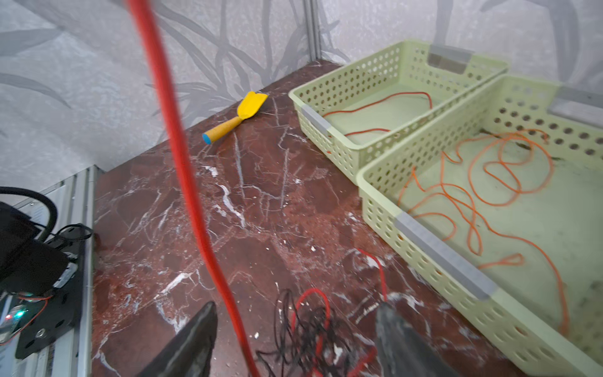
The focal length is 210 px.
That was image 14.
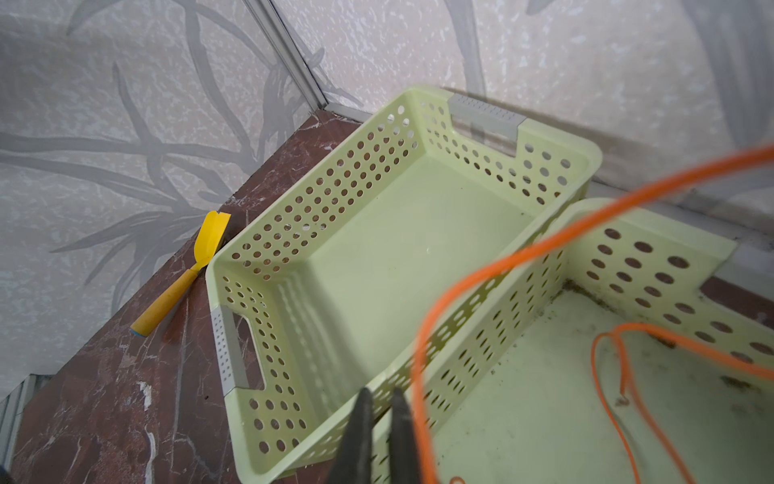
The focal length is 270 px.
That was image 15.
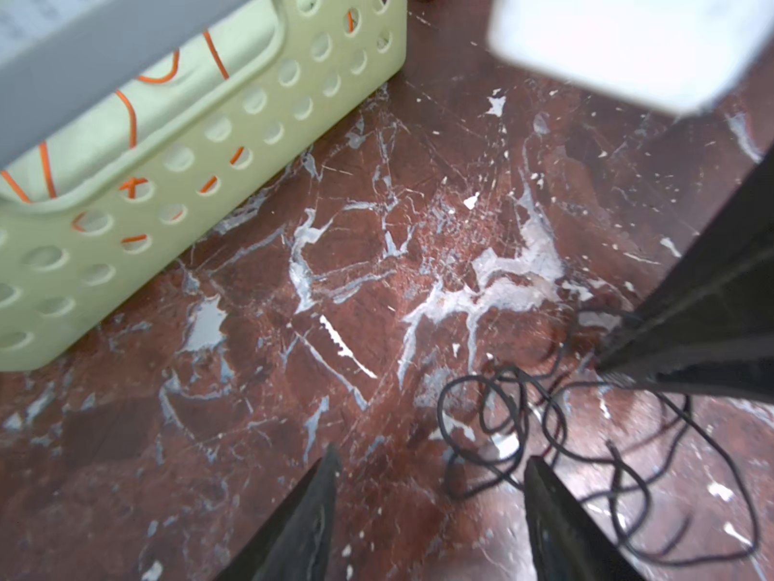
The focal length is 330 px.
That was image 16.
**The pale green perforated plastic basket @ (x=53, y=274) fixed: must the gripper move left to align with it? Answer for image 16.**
yes

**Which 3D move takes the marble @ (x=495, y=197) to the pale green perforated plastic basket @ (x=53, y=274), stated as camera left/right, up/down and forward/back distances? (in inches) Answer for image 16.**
left: 5.6in, down: 1.4in, back: 1.9in

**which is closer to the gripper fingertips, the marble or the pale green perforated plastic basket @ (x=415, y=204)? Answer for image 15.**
the pale green perforated plastic basket

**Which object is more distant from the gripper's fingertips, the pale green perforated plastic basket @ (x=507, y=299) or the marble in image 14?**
the marble

